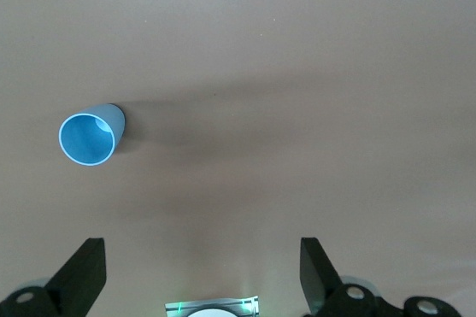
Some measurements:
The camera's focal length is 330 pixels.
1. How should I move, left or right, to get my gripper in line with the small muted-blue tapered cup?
For the small muted-blue tapered cup, it's left.
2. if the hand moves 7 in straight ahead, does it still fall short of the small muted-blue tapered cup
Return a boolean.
true
